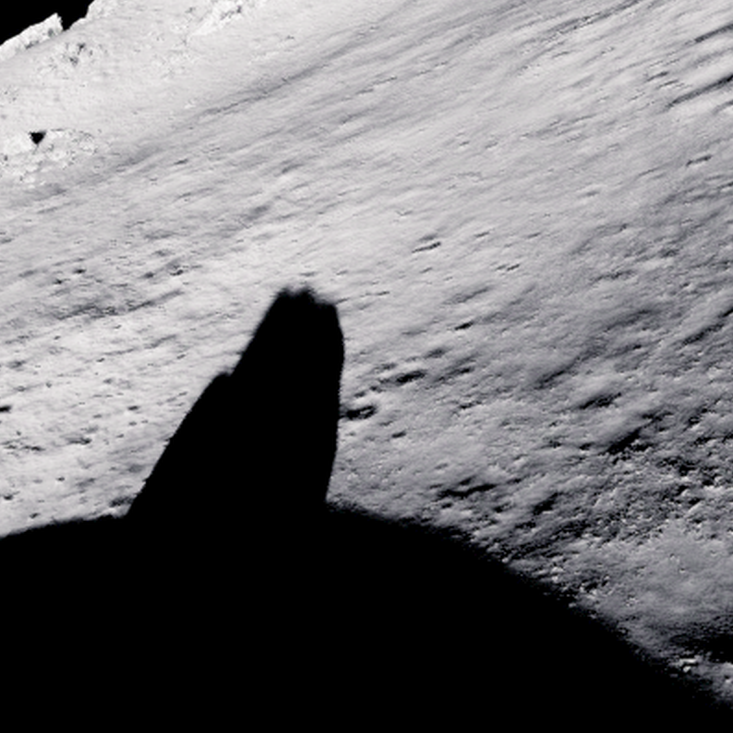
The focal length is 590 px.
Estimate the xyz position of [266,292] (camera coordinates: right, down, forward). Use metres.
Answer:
(-3.19, -2.33, 18.87)

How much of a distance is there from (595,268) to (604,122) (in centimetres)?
655

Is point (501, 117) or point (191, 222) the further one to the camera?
point (191, 222)

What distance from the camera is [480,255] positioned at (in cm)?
1454

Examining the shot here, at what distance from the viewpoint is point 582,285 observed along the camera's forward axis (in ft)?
38.1

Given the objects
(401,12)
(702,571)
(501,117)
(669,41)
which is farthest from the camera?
(401,12)

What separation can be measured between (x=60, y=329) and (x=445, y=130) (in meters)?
16.2

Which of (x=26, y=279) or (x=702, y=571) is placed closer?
(x=702, y=571)

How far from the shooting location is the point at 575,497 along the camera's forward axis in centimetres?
782

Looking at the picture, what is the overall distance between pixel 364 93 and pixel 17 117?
3573cm

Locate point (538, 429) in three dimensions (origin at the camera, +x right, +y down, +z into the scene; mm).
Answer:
(2671, 992, 9246)

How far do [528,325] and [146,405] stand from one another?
1078 cm

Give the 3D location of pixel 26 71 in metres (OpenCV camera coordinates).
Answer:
(-30.86, -26.73, 53.94)

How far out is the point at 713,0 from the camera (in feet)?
58.9

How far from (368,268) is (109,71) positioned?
4641cm

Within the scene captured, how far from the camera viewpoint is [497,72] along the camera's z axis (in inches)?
909

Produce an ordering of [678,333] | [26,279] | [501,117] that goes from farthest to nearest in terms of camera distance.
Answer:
1. [26,279]
2. [501,117]
3. [678,333]

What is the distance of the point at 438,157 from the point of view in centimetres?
2018

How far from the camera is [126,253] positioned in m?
25.7

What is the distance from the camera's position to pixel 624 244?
11.9m

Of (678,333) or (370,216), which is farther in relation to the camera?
(370,216)

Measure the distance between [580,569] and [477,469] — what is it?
256cm

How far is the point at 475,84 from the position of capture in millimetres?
23345
